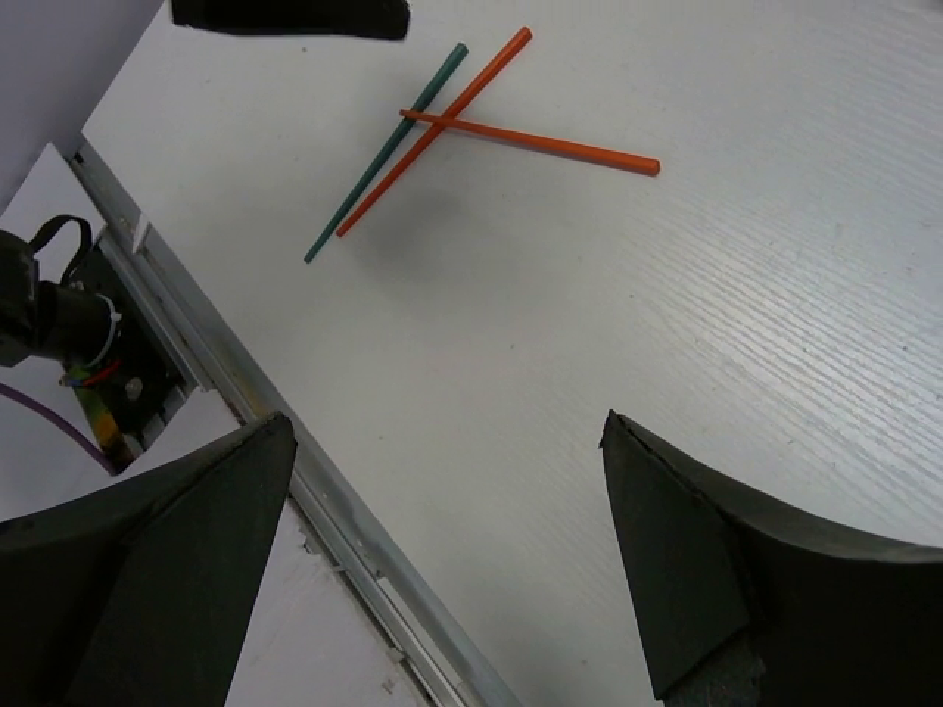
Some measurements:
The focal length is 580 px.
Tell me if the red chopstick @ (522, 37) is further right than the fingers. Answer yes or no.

yes

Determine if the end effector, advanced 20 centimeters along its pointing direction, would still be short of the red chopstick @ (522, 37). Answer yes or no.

yes

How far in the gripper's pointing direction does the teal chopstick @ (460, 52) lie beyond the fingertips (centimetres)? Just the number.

33.5

